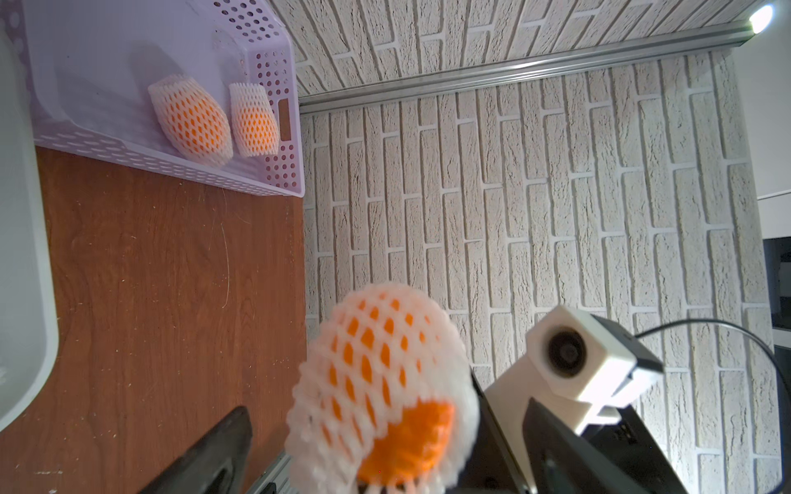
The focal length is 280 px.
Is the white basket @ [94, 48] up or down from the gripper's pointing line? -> up
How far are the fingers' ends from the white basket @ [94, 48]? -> approx. 15.7in
